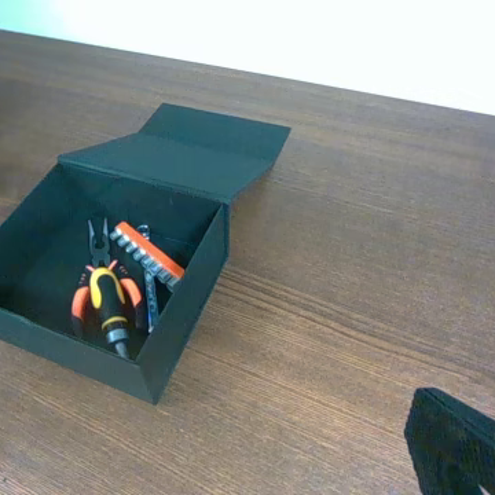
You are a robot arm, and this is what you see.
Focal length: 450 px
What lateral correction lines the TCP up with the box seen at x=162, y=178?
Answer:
3.2 centimeters left, more or less.
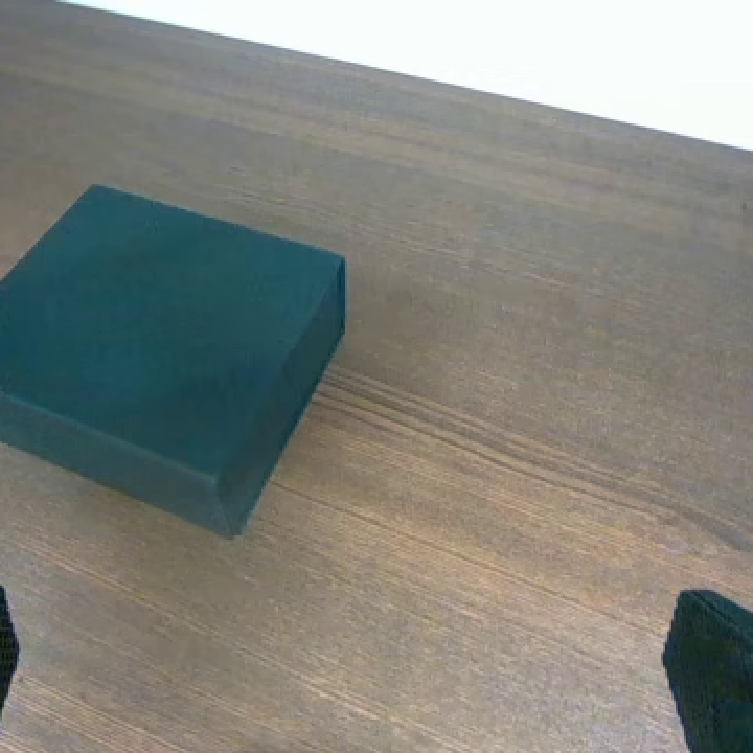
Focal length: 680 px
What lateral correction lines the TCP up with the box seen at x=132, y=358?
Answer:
12.7 centimeters left, more or less.
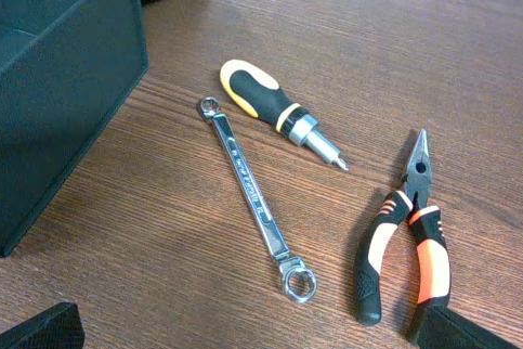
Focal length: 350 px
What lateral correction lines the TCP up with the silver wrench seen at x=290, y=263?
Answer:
2.3 centimeters right, more or less.
